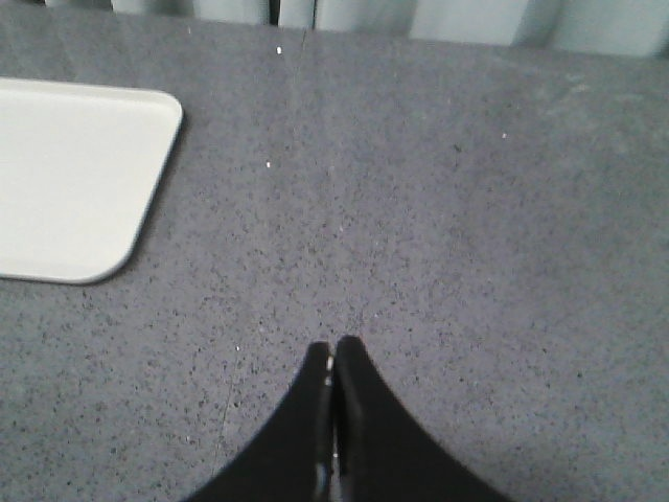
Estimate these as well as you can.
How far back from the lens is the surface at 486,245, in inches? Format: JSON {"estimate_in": 16.7}
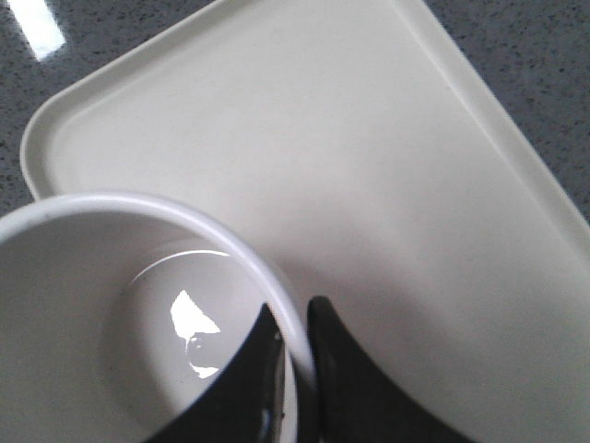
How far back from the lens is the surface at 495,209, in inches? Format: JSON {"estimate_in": 8.9}
